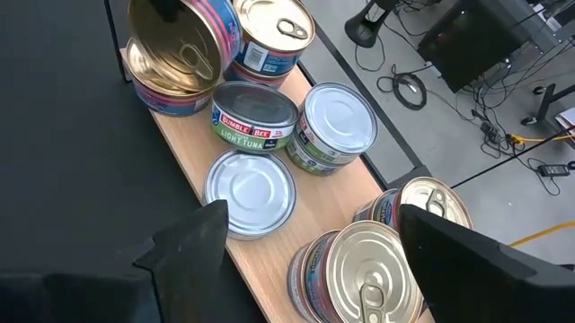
Q: Counting pixel columns from the left edge, does the gold-topped tin @ (166, 90) come before the middle column?
A: yes
Q: Because of the gold-topped tin @ (166, 90), which side of the frame is the safe lane, left or right?
A: right
